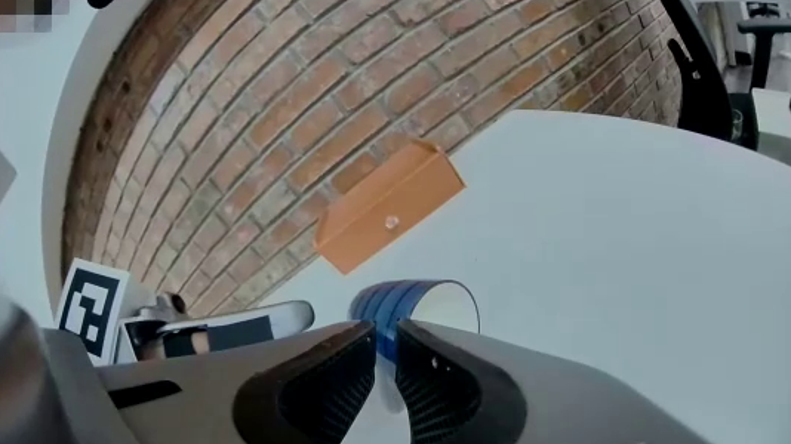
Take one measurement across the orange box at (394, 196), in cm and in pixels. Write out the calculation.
Actual size ~ 23.8 cm
Edge pixels: (320, 254), (447, 157)
Size in the image = sqrt((447 - 320)**2 + (254 - 157)**2) = 160 px
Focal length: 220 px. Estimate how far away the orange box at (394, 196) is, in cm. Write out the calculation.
Depth = focal length * actual size / size in the image = 220 * 23.8 / 160 = 32.7 cm
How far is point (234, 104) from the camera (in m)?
0.36
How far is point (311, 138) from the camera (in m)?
0.41
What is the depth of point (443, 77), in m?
0.38
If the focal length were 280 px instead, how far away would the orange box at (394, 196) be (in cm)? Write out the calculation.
Depth = focal length * actual size / size in the image = 280 * 23.8 / 160 = 41.6 cm
